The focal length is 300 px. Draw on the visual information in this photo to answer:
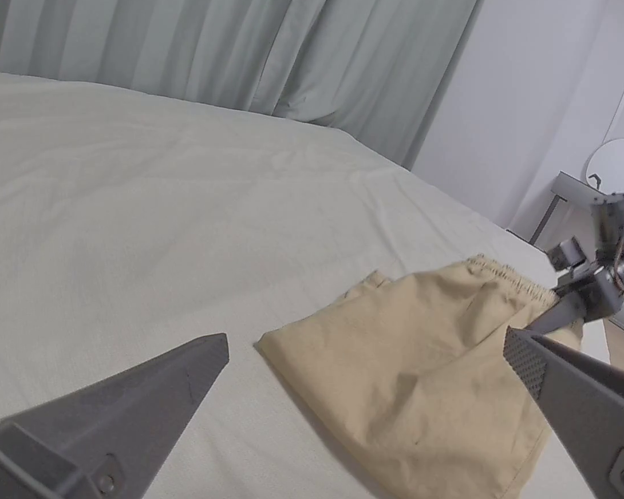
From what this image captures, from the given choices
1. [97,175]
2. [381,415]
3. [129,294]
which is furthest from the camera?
[97,175]

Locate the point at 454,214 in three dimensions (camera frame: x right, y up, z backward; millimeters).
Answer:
(473, 107, -914)

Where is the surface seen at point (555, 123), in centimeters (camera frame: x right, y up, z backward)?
(176.0, 85.2, -157.5)

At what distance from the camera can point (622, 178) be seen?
1.498 m

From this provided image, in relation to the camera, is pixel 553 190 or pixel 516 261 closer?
pixel 516 261

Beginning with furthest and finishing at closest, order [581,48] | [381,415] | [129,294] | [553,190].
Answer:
[553,190] > [581,48] > [129,294] > [381,415]

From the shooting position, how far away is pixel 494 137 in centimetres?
165.5

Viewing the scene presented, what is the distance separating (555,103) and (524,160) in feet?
1.455

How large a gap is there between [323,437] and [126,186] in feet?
1.382

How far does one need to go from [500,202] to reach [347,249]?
5.794ft

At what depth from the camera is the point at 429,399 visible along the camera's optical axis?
0.699 ft

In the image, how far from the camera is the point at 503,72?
148.1 centimetres

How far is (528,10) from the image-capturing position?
1.224 metres

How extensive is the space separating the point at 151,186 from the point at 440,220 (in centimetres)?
71.3

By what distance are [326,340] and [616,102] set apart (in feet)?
9.315

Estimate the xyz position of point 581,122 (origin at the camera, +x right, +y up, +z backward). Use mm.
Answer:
(2132, 926, -1617)

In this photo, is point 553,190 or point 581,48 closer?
point 581,48

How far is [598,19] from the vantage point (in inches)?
44.06

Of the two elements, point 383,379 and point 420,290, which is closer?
point 383,379

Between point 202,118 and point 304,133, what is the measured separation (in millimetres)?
434

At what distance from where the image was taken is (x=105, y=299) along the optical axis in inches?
10.42

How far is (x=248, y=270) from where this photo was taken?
14.75 inches

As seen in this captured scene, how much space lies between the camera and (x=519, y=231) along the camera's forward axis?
212.6cm
